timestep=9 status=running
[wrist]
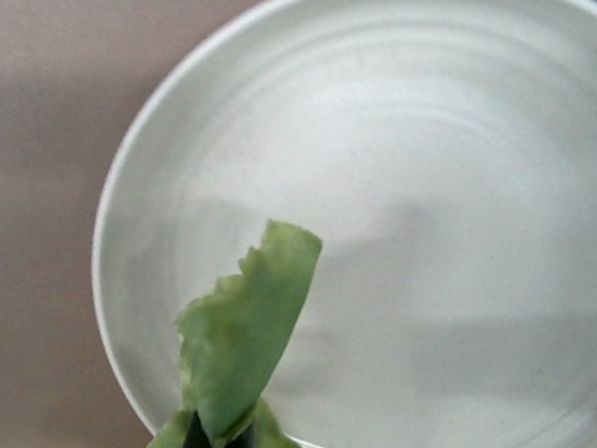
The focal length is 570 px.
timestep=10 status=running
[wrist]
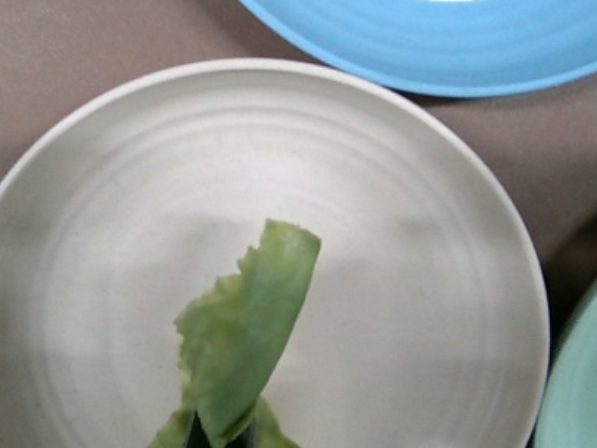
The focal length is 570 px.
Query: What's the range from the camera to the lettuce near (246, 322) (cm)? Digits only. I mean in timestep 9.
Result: 14.5
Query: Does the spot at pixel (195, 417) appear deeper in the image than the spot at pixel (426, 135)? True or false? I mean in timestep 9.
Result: False
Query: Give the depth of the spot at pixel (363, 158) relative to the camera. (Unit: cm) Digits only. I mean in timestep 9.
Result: 18.6
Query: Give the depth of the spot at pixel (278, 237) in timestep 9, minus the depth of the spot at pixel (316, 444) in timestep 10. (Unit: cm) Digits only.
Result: -6.5
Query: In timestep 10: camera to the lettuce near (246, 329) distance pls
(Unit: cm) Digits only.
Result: 14.6
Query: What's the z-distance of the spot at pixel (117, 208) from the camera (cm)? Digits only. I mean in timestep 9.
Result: 17.5
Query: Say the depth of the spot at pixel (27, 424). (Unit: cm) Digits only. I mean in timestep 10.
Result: 19.3
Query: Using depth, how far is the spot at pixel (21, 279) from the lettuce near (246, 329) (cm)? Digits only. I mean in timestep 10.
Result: 9.0
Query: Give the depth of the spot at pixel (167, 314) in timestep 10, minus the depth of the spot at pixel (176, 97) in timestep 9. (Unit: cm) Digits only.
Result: 3.6
